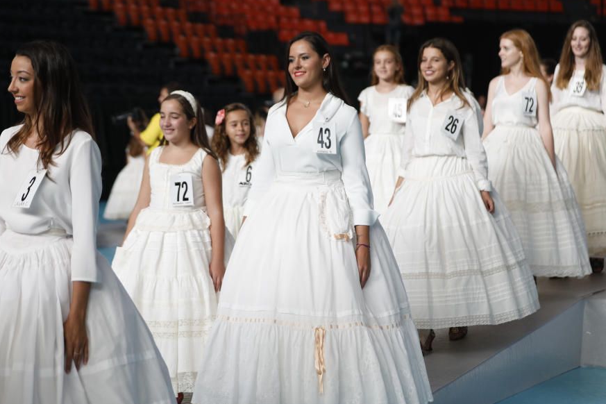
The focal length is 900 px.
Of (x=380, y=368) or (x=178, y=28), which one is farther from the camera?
(x=178, y=28)

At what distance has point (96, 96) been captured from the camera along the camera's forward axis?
11556 millimetres

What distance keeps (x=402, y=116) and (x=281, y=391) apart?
3152 mm

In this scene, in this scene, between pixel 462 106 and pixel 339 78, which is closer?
pixel 339 78

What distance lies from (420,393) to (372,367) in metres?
0.21

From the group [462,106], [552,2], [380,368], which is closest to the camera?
[380,368]

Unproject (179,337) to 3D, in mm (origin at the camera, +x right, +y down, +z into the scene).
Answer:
(-464, 510, 3362)

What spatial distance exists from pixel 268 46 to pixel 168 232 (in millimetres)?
12135

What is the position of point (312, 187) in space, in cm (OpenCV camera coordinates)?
(3, -5, 290)

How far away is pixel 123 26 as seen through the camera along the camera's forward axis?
14.3 metres

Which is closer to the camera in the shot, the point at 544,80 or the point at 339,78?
the point at 339,78

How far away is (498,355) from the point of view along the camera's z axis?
3960 millimetres

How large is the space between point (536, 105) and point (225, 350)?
2734mm

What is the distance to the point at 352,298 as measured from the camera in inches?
108

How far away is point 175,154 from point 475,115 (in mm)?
1345

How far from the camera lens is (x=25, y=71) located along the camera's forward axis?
2121mm

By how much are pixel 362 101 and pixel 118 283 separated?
4063 mm

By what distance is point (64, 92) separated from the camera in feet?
7.07

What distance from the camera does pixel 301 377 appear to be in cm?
273

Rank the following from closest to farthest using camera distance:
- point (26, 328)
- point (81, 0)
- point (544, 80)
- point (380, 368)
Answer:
point (26, 328), point (380, 368), point (544, 80), point (81, 0)

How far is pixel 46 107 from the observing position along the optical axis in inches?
83.9

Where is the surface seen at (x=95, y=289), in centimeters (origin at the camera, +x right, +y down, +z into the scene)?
(-50, 21, 214)

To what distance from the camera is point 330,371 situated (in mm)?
2706
